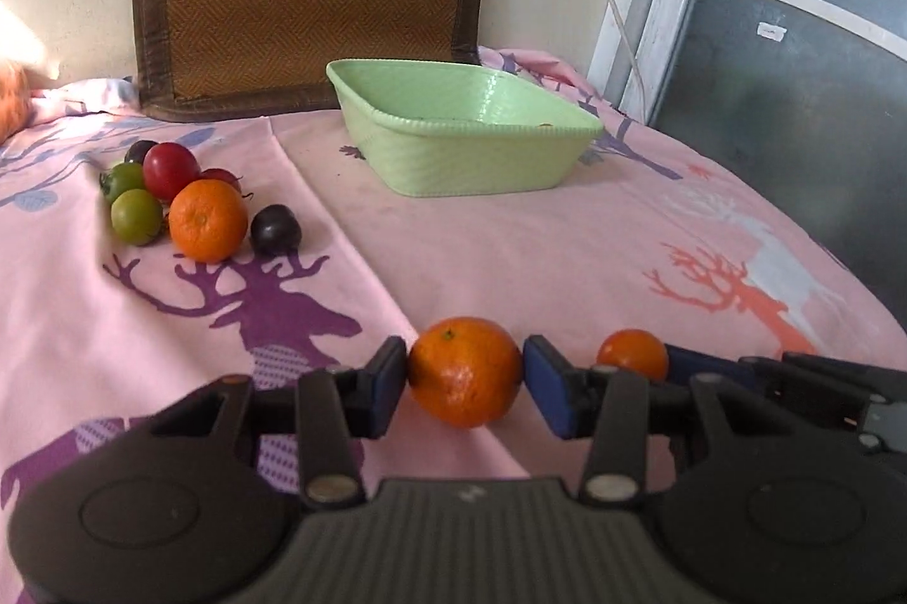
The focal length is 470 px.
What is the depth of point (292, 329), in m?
0.178
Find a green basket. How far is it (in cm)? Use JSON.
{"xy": [441, 128], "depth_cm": 25.0}
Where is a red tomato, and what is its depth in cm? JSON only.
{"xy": [169, 166], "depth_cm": 19.4}
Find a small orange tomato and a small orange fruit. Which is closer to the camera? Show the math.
Small orange tomato: at (635, 349), depth ≈ 17.6 cm
Small orange fruit: at (465, 366), depth ≈ 13.4 cm
Comparison: 13.4 < 17.6
Closer to the camera: small orange fruit
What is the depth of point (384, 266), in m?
0.225
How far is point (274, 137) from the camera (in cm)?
32.1
